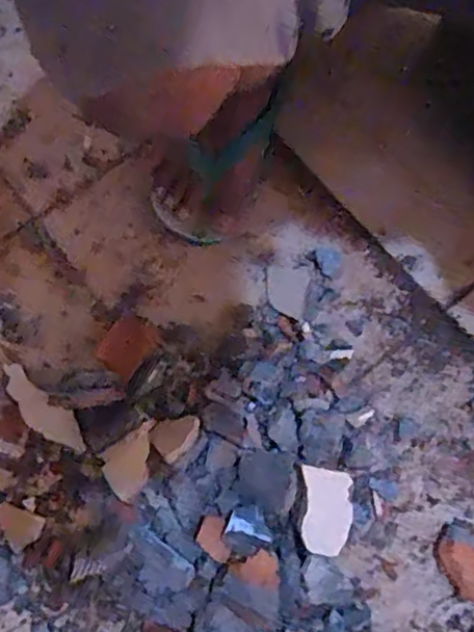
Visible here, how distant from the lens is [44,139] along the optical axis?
0.649 meters

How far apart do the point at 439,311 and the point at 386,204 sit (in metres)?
0.121

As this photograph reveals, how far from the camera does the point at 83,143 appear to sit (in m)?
0.643

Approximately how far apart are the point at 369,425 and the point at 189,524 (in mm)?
185

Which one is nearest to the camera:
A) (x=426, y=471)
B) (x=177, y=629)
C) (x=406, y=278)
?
(x=177, y=629)

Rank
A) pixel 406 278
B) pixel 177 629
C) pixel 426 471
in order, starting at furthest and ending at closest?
pixel 406 278, pixel 426 471, pixel 177 629

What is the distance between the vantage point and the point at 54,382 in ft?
1.831

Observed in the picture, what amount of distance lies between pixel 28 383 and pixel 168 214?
214 millimetres

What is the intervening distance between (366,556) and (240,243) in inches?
12.44

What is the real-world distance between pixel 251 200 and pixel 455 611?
419mm

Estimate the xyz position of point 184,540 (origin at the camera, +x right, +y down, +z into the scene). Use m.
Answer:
(-0.045, 0.191, 0.505)

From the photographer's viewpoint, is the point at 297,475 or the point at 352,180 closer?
the point at 297,475

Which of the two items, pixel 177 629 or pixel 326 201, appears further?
pixel 326 201

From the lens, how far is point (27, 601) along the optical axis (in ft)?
1.625

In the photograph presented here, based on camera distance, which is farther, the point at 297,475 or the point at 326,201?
the point at 326,201

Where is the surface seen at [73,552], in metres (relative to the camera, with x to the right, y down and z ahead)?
(-0.142, 0.205, 0.508)

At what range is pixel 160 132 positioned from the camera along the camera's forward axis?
2.093ft

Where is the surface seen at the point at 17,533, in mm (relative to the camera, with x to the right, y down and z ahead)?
(-194, 192, 515)

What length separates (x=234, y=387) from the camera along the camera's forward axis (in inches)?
21.86

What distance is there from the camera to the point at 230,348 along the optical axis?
0.574 meters

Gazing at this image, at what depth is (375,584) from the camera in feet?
1.672

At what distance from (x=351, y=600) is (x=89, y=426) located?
0.883 feet

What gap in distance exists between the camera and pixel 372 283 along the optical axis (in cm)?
60.1
